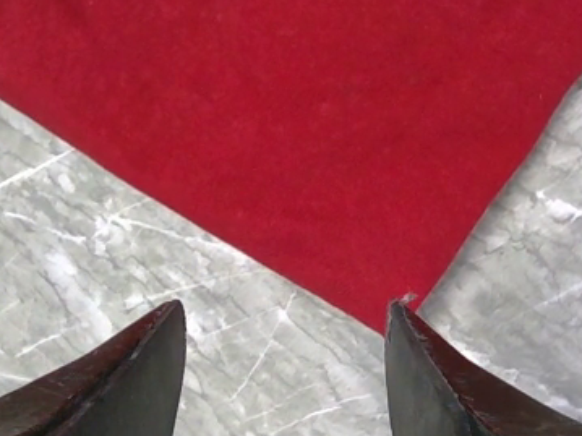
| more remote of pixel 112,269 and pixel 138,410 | Pixel 112,269 |
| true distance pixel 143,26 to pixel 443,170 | 12.8 cm |
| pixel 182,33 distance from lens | 24.8 cm |
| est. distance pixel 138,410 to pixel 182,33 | 17.5 cm |
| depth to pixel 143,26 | 25.1 cm |
